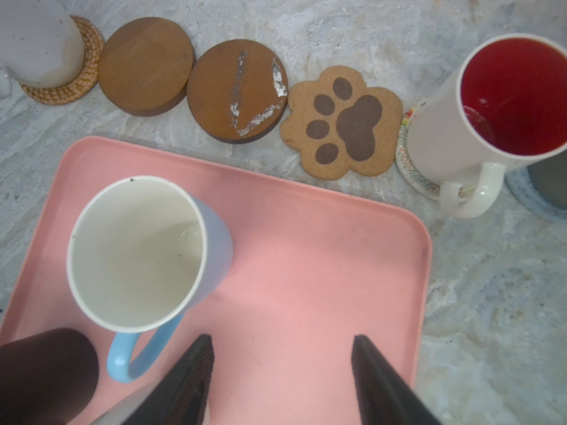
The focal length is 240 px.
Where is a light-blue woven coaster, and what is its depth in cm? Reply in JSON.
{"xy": [528, 199], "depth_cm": 23.2}
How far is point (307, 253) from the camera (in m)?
0.237
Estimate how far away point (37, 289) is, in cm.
24.3
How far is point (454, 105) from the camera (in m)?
0.167
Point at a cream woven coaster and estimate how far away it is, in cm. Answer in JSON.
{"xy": [405, 158], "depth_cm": 24.7}
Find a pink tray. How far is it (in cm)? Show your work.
Position in the image: (309, 256)
Edge pixels: (22, 265), (417, 357)
Size in the image = √((417 − 22)² + (357 − 265)²) = 406 px
True size ≈ 38.8 cm
Distance = focal length × true size / size in the image = 240 × 38.8 / 406 = 22.9 cm
